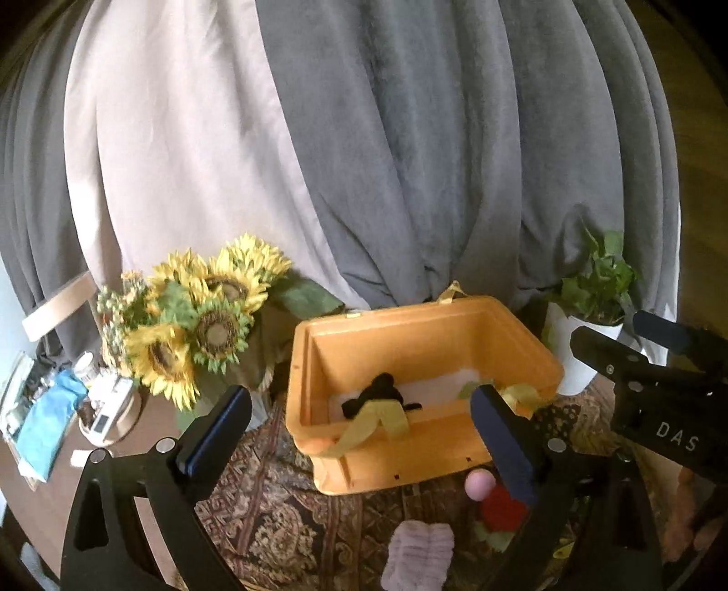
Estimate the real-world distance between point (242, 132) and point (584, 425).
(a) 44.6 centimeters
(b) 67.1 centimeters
b

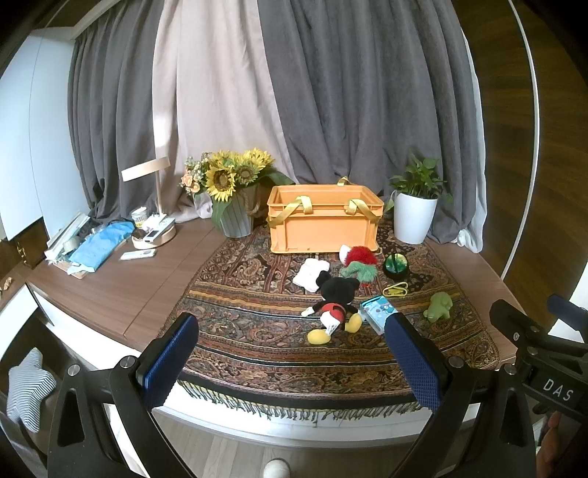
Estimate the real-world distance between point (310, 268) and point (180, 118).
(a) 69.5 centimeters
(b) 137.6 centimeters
a

